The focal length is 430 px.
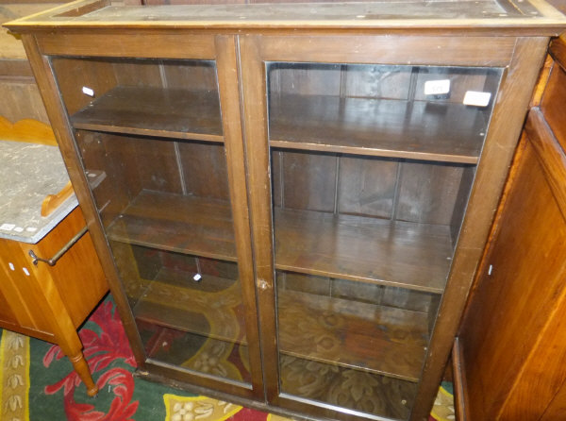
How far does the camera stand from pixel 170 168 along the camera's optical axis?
147 cm

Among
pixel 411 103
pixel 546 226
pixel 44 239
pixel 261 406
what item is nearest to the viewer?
pixel 546 226

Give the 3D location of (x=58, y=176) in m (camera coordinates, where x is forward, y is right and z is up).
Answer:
(1.58, -0.83, 0.13)

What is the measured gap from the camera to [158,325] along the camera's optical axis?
1.65m

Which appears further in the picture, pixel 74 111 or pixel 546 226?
pixel 74 111

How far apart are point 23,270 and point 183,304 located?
556 mm

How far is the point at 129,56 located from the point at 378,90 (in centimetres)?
63

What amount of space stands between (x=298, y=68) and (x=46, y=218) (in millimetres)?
920

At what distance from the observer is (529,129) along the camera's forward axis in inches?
39.6

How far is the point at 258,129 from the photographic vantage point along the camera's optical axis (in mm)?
959

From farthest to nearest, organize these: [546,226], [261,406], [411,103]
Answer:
[261,406] → [411,103] → [546,226]

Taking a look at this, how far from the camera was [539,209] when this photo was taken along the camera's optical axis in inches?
38.1

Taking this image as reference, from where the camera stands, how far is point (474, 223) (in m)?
0.96

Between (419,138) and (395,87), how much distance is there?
208mm

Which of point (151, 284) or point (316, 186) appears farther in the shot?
point (151, 284)

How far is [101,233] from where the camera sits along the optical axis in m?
1.32

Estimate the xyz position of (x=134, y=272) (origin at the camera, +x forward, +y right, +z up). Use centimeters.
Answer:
(155, -54, -22)

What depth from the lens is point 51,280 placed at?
141 cm

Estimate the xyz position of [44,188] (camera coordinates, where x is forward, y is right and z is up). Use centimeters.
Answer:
(152, -85, 8)

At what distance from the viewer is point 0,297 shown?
1.53 meters

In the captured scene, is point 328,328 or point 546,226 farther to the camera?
point 328,328

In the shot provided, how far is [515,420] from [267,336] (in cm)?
71

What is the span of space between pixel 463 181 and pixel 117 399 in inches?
59.3
